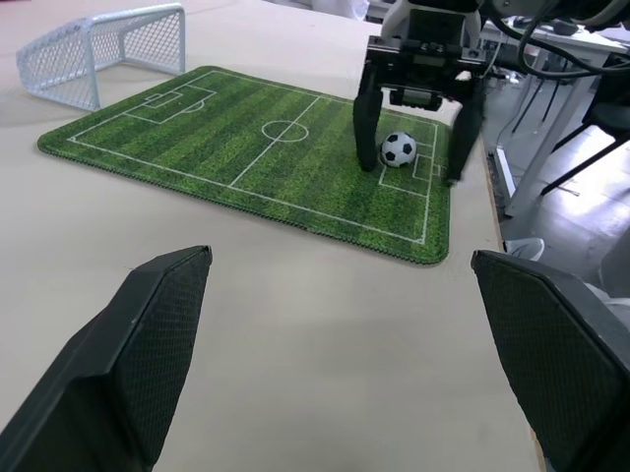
Operator: How far from point [472, 71] is point [318, 376] (centimetres)?
Robot: 21.0 centimetres
Operator: Which is closer to the camera if you compare point [318, 376] and point [330, 307]?
Robot: That would be point [318, 376].
Operator: Distance from camera to point [331, 327]: does it exceed 33 centimetres? Write 1 for yes and 0 for no.
Robot: 0
Operator: How far back from the lens is point [250, 237] (centimetres)?
Robot: 18.8 centimetres.
